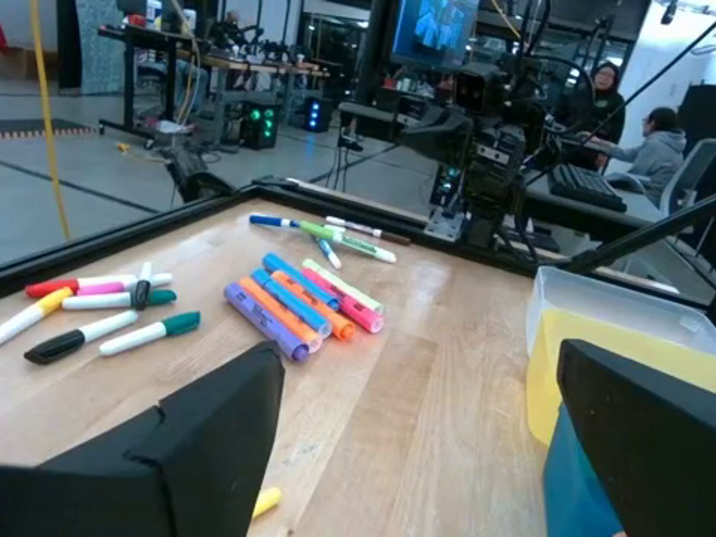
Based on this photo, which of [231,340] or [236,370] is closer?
[236,370]

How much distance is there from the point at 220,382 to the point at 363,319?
394mm

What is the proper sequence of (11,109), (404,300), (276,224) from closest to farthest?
1. (404,300)
2. (276,224)
3. (11,109)

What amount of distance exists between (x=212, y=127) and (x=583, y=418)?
4825mm

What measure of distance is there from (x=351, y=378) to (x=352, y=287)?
0.593ft

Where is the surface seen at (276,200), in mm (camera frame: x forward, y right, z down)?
(795, -132, -111)

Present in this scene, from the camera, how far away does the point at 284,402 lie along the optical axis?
0.360m

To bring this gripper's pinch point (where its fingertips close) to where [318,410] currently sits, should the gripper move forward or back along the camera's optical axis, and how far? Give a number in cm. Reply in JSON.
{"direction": "forward", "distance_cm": 24.9}

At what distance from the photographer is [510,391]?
430mm

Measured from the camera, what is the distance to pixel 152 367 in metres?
0.367

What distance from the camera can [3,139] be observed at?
3615 millimetres

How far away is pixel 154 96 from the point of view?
15.436 ft

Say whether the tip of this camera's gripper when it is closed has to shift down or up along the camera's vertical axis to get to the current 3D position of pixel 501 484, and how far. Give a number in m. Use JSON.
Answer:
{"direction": "down", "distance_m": 0.127}

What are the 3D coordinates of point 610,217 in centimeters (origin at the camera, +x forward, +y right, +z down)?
(98.6, 52.6, -10.7)

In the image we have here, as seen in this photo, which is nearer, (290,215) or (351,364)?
(351,364)

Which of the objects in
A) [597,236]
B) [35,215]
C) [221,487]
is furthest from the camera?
[35,215]

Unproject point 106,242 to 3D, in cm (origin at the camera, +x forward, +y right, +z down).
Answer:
(50.7, -26.1, -2.7)

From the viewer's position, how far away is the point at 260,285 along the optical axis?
1.604ft

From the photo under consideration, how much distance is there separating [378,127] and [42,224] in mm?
2115

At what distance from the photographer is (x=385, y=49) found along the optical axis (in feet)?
3.527

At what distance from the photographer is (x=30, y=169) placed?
3.157 m

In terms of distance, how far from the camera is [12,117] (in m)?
4.104

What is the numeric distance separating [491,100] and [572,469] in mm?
422

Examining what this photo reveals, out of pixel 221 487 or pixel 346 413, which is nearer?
pixel 221 487

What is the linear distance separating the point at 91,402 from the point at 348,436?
173 mm

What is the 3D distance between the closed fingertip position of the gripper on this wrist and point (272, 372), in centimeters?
3.3

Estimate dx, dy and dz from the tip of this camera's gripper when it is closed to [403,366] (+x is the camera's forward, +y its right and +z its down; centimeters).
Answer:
(32.5, 2.8, 6.8)
